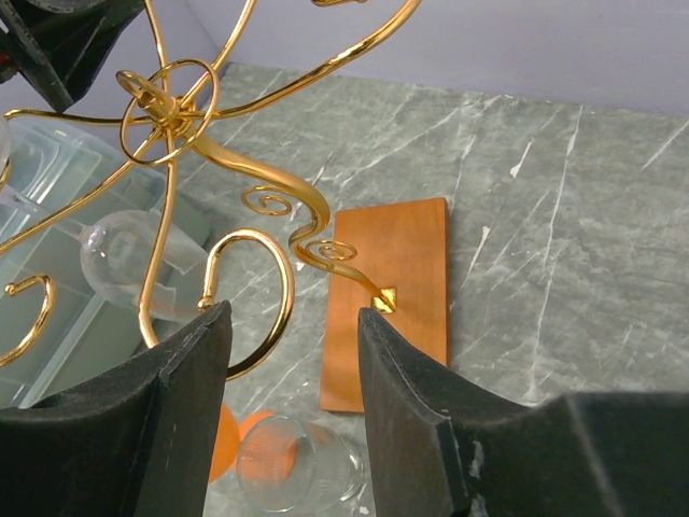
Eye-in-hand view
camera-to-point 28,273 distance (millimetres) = 434
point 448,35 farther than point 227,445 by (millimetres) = 137
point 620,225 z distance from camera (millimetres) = 430
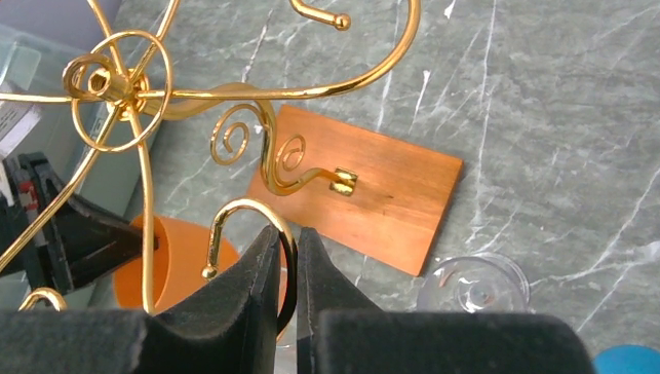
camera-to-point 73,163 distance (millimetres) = 491
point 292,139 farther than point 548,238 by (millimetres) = 82
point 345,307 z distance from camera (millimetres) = 80
